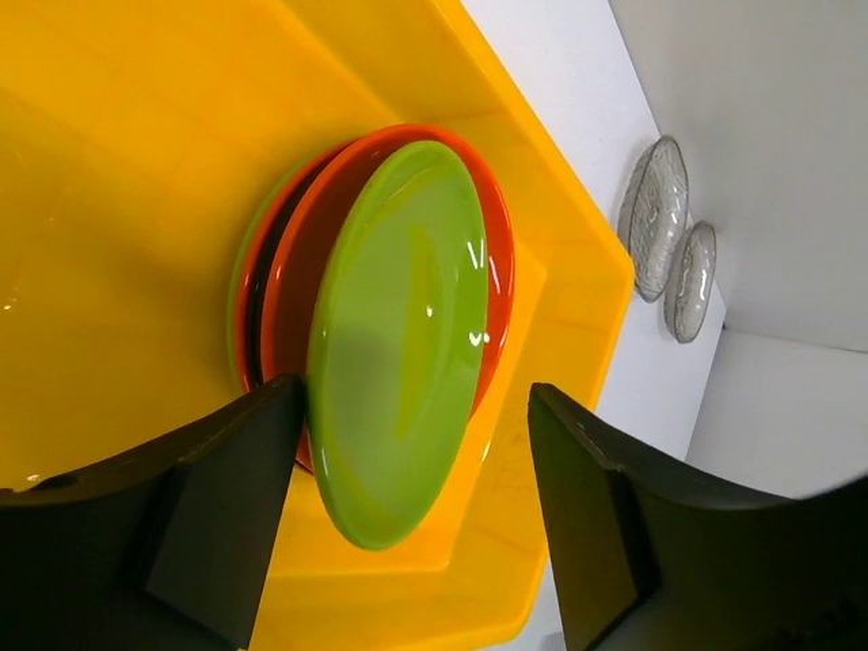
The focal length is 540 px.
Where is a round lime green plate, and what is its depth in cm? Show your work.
Pixel: (399, 315)
Edge pixels: (371, 548), (420, 141)
Apparent size = sqrt((420 - 371)**2 + (548 - 141)**2) = 410 px
Physical size ~ 13.6 cm
Depth = focal length * physical size / apparent size = 540 * 13.6 / 410 = 17.9 cm
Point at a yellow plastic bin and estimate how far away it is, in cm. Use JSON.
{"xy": [155, 115], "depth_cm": 17.0}
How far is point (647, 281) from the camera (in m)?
0.536
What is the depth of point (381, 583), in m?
0.291
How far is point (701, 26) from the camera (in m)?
0.378
